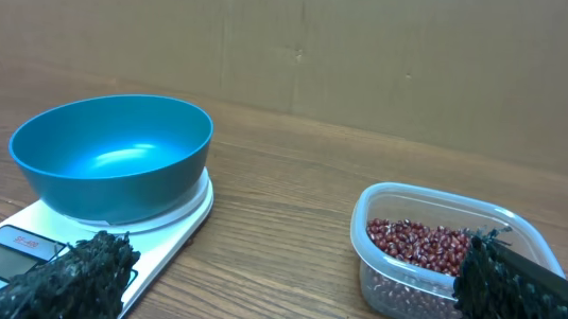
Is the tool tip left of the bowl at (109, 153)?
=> Nope
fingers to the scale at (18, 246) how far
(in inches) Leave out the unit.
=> 12.2
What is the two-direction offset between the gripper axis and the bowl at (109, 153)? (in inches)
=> left: 8.4, down: 4.5
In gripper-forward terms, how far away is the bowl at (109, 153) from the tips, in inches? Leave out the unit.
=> 10.3
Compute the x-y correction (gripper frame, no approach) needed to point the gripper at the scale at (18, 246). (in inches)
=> left: 9.3, down: 5.5
